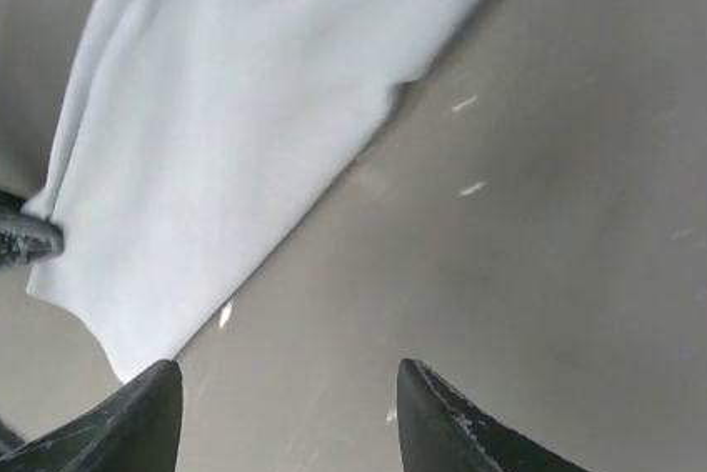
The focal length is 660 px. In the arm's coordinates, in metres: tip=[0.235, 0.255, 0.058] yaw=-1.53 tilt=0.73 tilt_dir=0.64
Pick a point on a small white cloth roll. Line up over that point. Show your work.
Small white cloth roll: pixel (262, 20)
Where the gripper would land: (366, 313)
Gap right in the picture ≈ -0.032 m
Gap up in the picture ≈ 0.080 m
Picture right, in the arm's axes = (cos(yaw), sin(yaw)) = (cos(-1.53), sin(-1.53)) = (0.041, -0.999)
Picture up, in the arm's axes = (-sin(yaw), cos(yaw)) = (0.999, 0.041)
Move = gap right × picture right + gap up × picture up = -0.032 × (0.041, -0.999) + 0.080 × (0.999, 0.041) = (0.079, 0.035) m
Goal = tip + move = (0.235, 0.255) + (0.079, 0.035) = (0.314, 0.290) m
Length of the move = √(0.079² + 0.035²) = 0.086 m
Already lined up (within 0.02 m)? 0.086 ≥ 0.02, so no
